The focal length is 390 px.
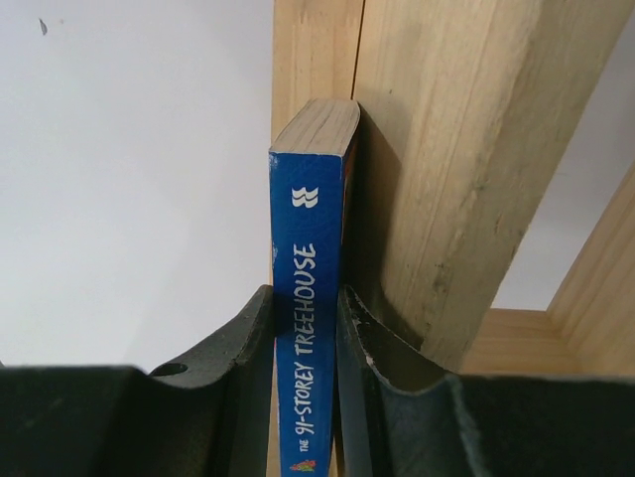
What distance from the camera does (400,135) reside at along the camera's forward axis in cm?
12.8

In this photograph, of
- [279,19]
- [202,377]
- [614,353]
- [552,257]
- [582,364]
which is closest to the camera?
[202,377]

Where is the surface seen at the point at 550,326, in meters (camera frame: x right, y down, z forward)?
(0.217, 0.079, 0.358)

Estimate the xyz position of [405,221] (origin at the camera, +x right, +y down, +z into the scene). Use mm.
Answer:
(27, -6, 118)

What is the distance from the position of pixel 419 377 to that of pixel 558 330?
0.355m

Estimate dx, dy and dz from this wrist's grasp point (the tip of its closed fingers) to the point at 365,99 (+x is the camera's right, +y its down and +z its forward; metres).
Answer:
(0.028, -0.092, 0.049)

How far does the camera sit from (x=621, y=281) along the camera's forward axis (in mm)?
290

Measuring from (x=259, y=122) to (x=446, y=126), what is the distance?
342 millimetres

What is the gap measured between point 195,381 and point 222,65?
368 millimetres

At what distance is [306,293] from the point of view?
0.128 meters

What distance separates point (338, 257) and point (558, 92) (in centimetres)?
7.3

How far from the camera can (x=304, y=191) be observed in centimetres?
11.2

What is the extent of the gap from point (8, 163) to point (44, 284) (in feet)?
0.607

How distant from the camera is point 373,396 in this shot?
0.206 feet

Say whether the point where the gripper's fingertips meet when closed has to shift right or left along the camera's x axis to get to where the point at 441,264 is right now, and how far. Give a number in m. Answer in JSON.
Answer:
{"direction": "right", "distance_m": 0.032}

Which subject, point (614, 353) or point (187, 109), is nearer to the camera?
point (614, 353)

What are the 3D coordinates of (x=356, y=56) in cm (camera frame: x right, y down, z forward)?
(2.4, -11.1, 23.2)

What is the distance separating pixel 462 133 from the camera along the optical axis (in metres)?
0.080

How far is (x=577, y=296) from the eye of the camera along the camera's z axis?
336 millimetres

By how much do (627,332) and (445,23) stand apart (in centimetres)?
29.9

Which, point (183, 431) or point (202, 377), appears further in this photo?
point (202, 377)

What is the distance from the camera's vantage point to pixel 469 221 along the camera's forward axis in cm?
7.8

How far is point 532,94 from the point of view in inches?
2.54

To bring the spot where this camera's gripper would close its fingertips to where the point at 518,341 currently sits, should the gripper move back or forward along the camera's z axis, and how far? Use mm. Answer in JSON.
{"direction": "forward", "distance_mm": 193}

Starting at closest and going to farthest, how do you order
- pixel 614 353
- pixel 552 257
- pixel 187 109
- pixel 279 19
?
1. pixel 279 19
2. pixel 614 353
3. pixel 187 109
4. pixel 552 257

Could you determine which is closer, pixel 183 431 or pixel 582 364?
pixel 183 431

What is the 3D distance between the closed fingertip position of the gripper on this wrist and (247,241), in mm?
357
